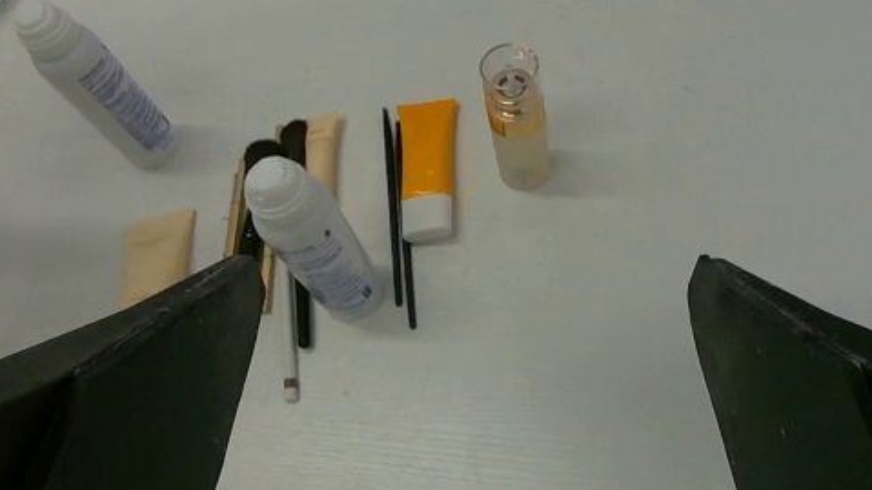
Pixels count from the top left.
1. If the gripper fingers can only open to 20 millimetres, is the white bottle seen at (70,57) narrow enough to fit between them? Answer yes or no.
No
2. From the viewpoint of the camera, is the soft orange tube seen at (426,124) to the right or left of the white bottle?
Right
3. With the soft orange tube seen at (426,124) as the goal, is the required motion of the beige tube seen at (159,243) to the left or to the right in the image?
Right
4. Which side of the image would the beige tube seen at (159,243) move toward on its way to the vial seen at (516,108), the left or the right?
Right
